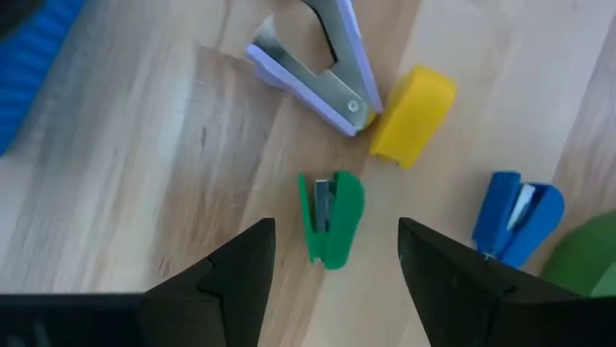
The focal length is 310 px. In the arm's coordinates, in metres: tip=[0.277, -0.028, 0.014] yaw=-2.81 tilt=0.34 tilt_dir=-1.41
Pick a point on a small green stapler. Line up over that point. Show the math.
Small green stapler: at (330, 217)
Going straight down, the gripper lands at: (334, 225)
Gap right in the picture ≈ -0.001 m
Gap up in the picture ≈ 0.003 m
Picture right, in the arm's axes = (cos(yaw), sin(yaw)) = (cos(-2.81), sin(-2.81)) = (-0.946, -0.326)
Picture up, in the arm's axes = (-sin(yaw), cos(yaw)) = (0.326, -0.946)
Move = gap right × picture right + gap up × picture up = -0.001 × (-0.946, -0.326) + 0.003 × (0.326, -0.946) = (0.002, -0.003) m
New position = tip + move = (0.277, -0.028) + (0.002, -0.003) = (0.279, -0.031) m
Length of the move = √(0.002² + (-0.003)²) = 0.004 m
Lined up before the move (within 0.02 m)? 0.004 < 0.02, so yes
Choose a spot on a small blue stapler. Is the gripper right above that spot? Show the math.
Small blue stapler: at (516, 217)
Going straight down, the gripper lands at: (334, 225)
Gap right in the picture ≈ 0.078 m
Gap up in the picture ≈ 0.002 m
Picture right, in the arm's axes = (cos(yaw), sin(yaw)) = (cos(-2.81), sin(-2.81)) = (-0.946, -0.326)
Picture up, in the arm's axes = (-sin(yaw), cos(yaw)) = (0.326, -0.946)
Move = gap right × picture right + gap up × picture up = 0.078 × (-0.946, -0.326) + 0.002 × (0.326, -0.946) = (-0.073, -0.027) m
New position = tip + move = (0.277, -0.028) + (-0.073, -0.027) = (0.204, -0.055) m
Length of the move = √((-0.073)² + (-0.027)²) = 0.078 m
Lined up (within 0.02 m)? 0.078 ≥ 0.02, so no
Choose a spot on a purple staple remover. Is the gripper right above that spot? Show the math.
Purple staple remover: at (335, 95)
Going straight down, the gripper lands at: (334, 225)
Gap right in the picture ≈ 0.001 m
Gap up in the picture ≈ 0.050 m
Picture right, in the arm's axes = (cos(yaw), sin(yaw)) = (cos(-2.81), sin(-2.81)) = (-0.946, -0.326)
Picture up, in the arm's axes = (-sin(yaw), cos(yaw)) = (0.326, -0.946)
Move = gap right × picture right + gap up × picture up = 0.001 × (-0.946, -0.326) + 0.050 × (0.326, -0.946) = (0.015, -0.048) m
New position = tip + move = (0.277, -0.028) + (0.015, -0.048) = (0.292, -0.076) m
Length of the move = √(0.015² + (-0.048)²) = 0.050 m
Lined up (within 0.02 m)? 0.050 ≥ 0.02, so no
